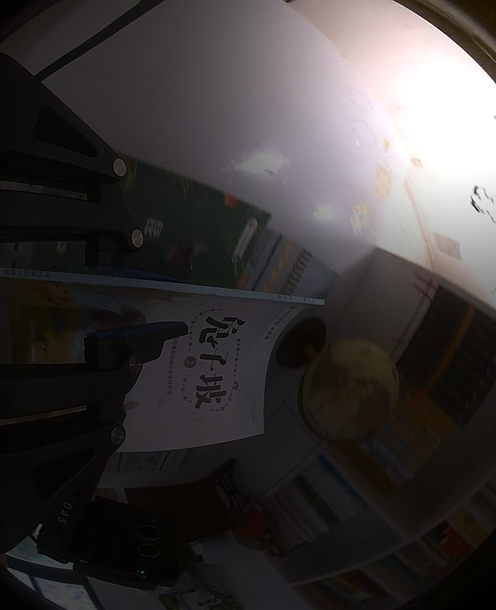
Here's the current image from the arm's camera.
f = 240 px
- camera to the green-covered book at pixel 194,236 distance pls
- 23.3 cm
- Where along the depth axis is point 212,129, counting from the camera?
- 23.4 cm
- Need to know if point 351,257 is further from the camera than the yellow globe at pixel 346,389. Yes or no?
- yes
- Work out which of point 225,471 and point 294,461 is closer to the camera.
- point 294,461
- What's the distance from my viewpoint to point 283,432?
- 60.0 cm
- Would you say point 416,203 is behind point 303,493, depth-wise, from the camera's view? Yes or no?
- yes
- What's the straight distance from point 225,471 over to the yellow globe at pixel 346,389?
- 63.1 cm
